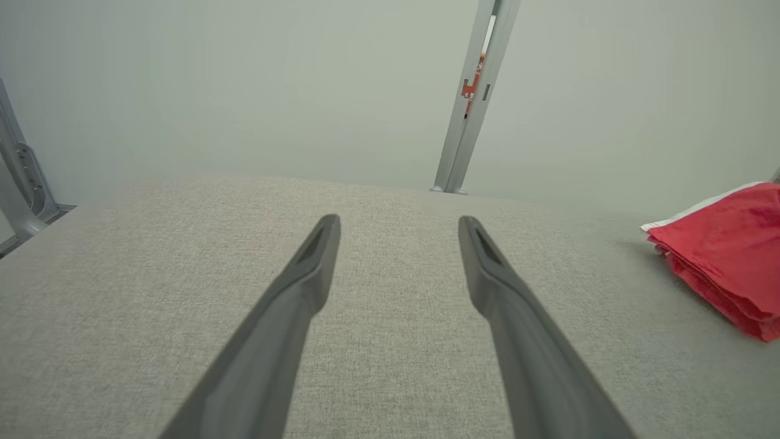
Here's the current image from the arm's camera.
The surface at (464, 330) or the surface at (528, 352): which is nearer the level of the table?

surface at (464, 330)

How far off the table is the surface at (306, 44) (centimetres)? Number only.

13.4

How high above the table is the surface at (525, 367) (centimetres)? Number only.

13.9

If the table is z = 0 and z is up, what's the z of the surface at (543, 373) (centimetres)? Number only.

14.1

